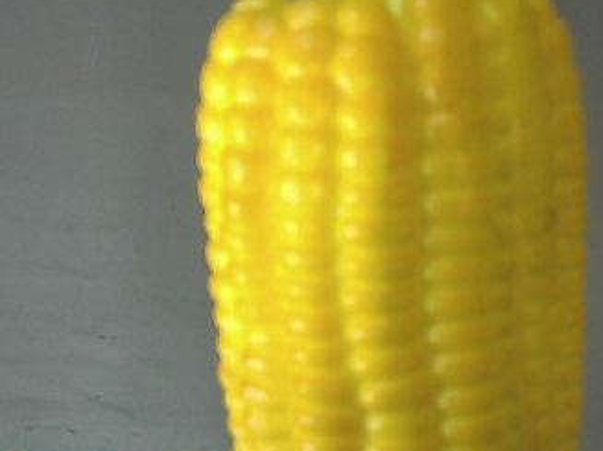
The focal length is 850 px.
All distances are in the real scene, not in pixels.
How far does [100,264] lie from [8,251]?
0.039 metres

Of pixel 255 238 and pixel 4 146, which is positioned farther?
pixel 4 146

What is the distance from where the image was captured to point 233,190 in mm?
101

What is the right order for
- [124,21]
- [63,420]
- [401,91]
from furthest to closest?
[63,420]
[124,21]
[401,91]

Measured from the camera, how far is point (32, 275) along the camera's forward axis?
36.8cm

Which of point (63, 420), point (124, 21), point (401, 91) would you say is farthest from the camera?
point (63, 420)

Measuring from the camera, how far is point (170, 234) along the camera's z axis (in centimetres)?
36.7

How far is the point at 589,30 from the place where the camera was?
1.179 ft

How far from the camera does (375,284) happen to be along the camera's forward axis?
0.313 feet

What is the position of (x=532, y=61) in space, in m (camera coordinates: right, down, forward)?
(0.026, -0.019, 0.096)

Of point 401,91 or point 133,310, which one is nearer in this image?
point 401,91

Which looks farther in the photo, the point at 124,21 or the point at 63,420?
the point at 63,420

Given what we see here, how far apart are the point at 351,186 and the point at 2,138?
0.298m

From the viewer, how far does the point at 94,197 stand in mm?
364

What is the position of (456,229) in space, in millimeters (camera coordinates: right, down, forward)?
(17, 0, 95)

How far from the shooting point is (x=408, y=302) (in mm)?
96

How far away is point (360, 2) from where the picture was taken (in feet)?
0.311

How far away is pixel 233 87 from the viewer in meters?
0.099

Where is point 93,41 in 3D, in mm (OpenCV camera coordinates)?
(-86, -76, 355)

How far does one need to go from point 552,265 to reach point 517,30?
2.9 cm

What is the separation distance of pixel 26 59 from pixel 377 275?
0.296m

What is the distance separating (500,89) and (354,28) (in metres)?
0.018
